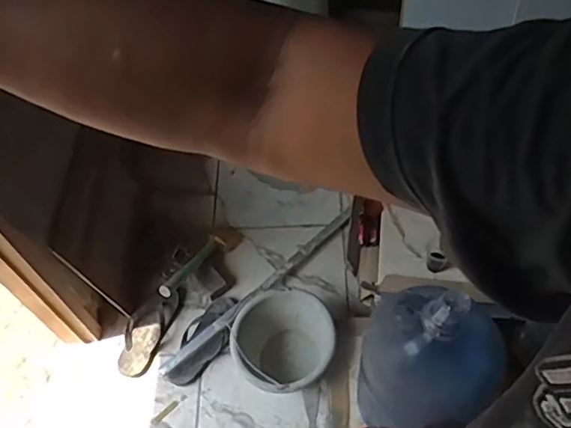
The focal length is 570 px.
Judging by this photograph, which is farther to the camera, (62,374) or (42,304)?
(62,374)

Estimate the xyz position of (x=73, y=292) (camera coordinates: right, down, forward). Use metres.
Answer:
(-0.555, 0.205, 1.488)

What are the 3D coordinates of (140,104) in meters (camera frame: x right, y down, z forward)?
(-0.080, -0.061, 0.314)

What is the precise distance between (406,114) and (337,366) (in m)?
1.294

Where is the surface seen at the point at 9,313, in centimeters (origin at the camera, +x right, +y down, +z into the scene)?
(-87.9, 31.6, 180.9)

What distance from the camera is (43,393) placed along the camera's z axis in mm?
1640

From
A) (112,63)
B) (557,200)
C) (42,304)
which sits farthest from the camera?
(42,304)

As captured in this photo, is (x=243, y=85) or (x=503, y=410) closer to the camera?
(x=503, y=410)

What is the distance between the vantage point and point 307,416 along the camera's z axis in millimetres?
1467

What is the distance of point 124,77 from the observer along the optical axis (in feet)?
1.001

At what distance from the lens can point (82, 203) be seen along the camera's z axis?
1503mm

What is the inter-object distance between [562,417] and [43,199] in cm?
141.8

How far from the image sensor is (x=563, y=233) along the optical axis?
0.216 metres

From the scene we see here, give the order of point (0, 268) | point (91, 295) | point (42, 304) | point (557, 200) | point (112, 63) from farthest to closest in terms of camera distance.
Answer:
point (91, 295) > point (42, 304) > point (0, 268) > point (112, 63) > point (557, 200)

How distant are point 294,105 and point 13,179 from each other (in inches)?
50.14

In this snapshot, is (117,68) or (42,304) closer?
(117,68)

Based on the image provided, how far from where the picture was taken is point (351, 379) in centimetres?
139.6

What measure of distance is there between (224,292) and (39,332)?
0.588 meters

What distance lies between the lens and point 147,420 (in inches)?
59.43

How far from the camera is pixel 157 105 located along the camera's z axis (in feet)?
1.025

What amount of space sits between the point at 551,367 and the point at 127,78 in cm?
24.6

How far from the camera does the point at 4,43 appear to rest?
31.8 centimetres

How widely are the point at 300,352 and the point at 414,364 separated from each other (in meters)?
0.538
